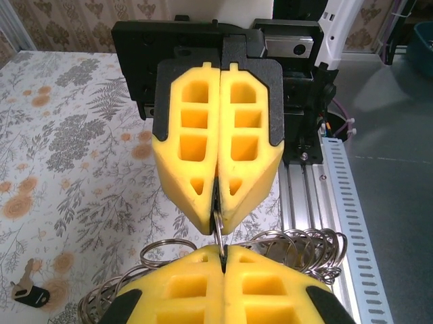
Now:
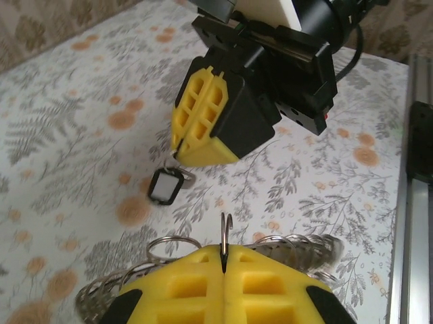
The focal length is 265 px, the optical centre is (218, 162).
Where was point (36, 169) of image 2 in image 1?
out of view
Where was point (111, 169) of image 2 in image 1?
[20, 262]
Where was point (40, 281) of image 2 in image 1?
out of view
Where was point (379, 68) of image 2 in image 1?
hidden
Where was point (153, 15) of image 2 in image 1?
[23, 76]
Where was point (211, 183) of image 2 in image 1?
[121, 236]
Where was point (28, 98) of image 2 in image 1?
out of view
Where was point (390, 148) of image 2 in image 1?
hidden
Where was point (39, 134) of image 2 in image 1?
out of view
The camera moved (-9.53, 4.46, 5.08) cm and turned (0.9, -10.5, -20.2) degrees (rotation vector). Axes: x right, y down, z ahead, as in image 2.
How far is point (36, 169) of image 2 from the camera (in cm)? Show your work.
In image 1: out of view, so can't triangulate
Depth ≈ 36.4 cm
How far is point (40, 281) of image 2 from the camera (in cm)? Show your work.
In image 1: out of view, so can't triangulate
Depth ≈ 27.7 cm
